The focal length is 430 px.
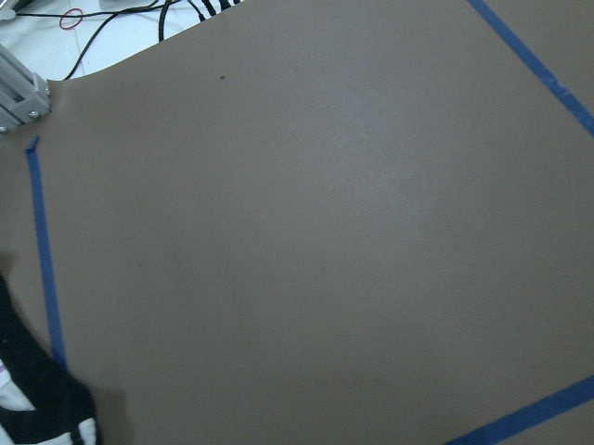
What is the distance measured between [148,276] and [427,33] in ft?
0.951

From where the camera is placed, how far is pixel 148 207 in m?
0.338

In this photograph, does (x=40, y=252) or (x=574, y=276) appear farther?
(x=40, y=252)

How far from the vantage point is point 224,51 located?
39.0cm

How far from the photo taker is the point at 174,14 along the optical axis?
23.13 inches

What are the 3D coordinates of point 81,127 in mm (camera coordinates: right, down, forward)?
(-196, -85, 388)

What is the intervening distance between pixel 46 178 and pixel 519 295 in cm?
37.7

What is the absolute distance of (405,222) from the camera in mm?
286

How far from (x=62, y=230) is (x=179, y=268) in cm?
11.4

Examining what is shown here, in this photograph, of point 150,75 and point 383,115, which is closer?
point 383,115

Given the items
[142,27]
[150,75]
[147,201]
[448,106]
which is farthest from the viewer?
[142,27]

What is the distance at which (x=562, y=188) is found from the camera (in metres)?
0.273

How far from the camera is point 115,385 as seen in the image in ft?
0.931

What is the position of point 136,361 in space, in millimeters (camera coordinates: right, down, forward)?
(-108, 94, 287)

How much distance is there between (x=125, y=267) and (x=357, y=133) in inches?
7.88

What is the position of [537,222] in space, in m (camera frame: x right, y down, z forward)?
(0.150, 0.001, 0.268)

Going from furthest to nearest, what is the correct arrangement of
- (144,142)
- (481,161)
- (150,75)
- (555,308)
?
1. (150,75)
2. (144,142)
3. (481,161)
4. (555,308)

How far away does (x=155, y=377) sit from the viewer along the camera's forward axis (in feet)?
0.918

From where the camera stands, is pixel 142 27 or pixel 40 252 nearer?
pixel 40 252

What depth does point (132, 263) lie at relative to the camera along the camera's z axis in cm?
32.0

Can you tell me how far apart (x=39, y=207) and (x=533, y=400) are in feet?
1.259

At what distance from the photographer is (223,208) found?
12.70 inches

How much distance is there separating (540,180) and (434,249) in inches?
3.28
